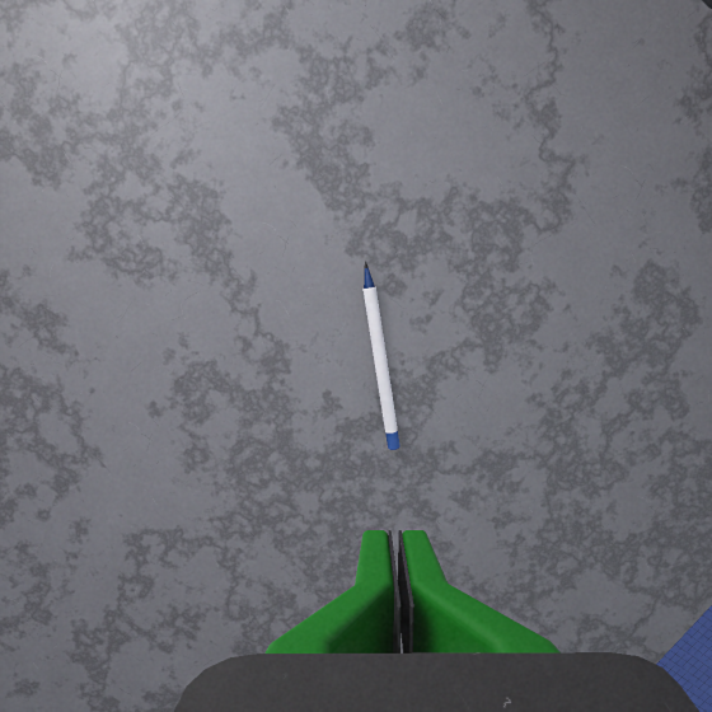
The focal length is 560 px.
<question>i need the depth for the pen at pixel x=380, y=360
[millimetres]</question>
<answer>400 mm.</answer>
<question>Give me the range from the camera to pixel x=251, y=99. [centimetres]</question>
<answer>Roughly 36.9 cm.</answer>
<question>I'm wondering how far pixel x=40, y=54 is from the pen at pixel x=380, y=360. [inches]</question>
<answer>approx 11.7 in</answer>
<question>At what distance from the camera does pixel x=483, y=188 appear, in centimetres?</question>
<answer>About 38.6 cm.</answer>
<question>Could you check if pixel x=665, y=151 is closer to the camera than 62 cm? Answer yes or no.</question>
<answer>Yes.</answer>
